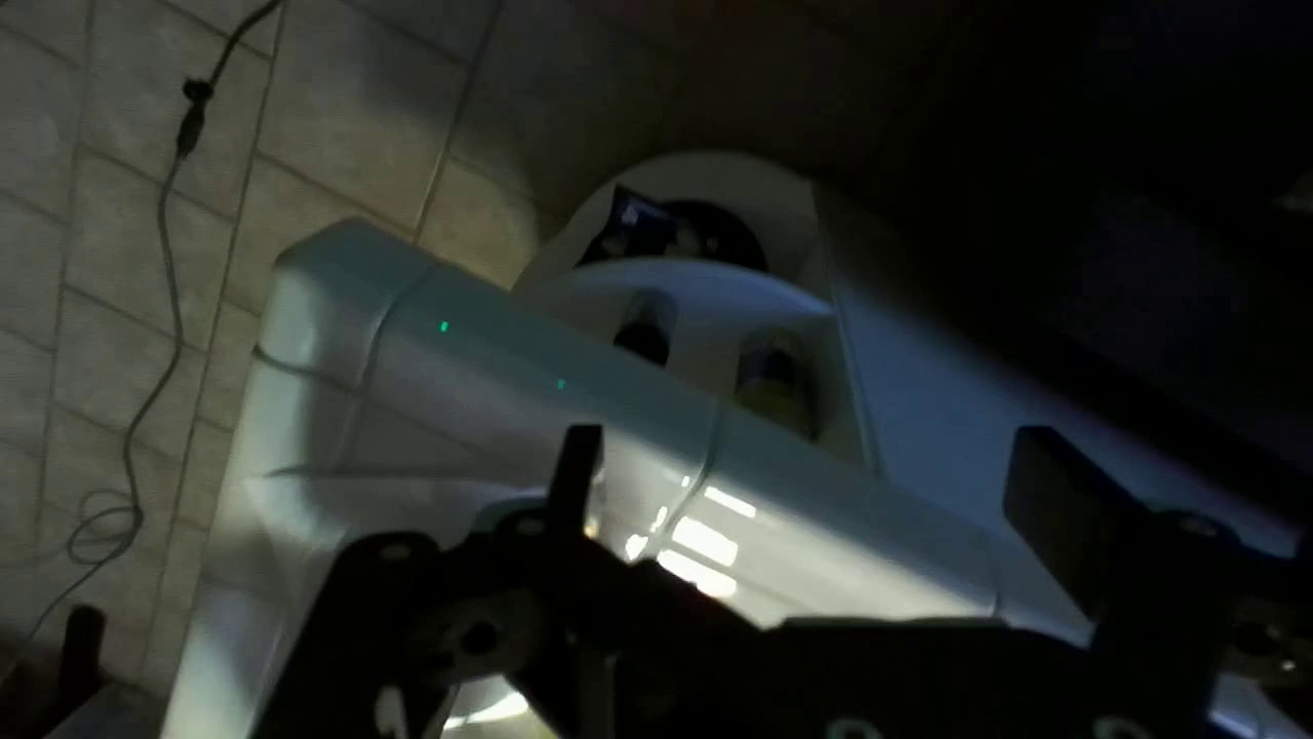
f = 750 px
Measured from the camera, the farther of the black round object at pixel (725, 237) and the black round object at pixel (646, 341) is the black round object at pixel (725, 237).
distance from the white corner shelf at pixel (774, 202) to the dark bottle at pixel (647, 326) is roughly 43.8 cm
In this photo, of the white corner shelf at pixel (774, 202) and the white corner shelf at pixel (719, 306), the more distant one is the white corner shelf at pixel (774, 202).
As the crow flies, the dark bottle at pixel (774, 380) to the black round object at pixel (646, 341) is 10.2 cm.
